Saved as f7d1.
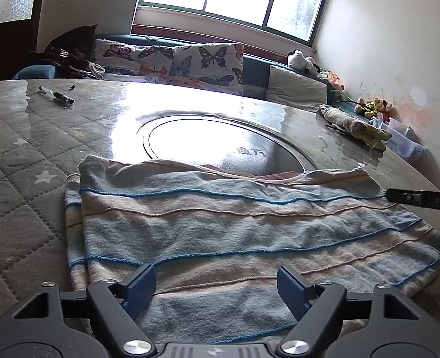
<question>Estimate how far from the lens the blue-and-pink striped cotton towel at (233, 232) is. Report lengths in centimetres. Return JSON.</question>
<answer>{"result_cm": 20.9}</answer>
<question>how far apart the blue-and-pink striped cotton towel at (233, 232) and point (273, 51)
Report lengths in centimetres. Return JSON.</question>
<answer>{"result_cm": 308.1}</answer>
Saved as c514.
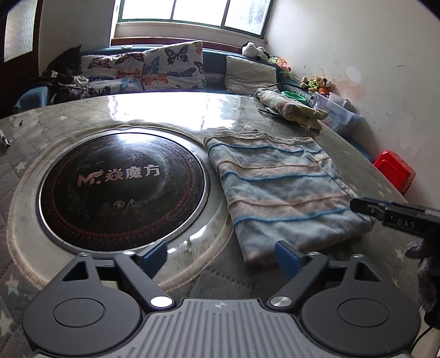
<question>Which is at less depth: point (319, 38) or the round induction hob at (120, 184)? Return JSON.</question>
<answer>{"result": "round induction hob at (120, 184)"}</answer>
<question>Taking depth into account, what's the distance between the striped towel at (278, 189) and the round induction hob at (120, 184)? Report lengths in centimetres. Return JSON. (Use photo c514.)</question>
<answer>{"result_cm": 19.5}</answer>
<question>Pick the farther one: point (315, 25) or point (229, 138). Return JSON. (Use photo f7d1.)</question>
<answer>{"result": "point (315, 25)"}</answer>
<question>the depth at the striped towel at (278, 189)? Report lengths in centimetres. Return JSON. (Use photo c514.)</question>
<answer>{"result_cm": 24.5}</answer>
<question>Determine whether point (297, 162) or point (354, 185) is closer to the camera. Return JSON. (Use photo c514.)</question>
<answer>{"result": "point (297, 162)"}</answer>
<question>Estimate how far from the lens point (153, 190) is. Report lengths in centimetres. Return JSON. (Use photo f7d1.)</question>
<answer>{"result_cm": 22.4}</answer>
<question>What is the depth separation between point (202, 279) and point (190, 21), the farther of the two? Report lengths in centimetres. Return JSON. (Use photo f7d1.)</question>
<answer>{"result_cm": 227.8}</answer>
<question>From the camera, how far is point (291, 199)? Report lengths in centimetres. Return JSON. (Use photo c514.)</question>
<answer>{"result_cm": 23.7}</answer>
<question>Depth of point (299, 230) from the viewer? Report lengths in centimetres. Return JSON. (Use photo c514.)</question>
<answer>{"result_cm": 20.0}</answer>
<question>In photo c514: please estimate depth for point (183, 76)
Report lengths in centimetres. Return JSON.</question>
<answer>{"result_cm": 160.9}</answer>
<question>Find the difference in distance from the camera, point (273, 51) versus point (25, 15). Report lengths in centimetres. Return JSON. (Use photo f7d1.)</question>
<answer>{"result_cm": 120.7}</answer>
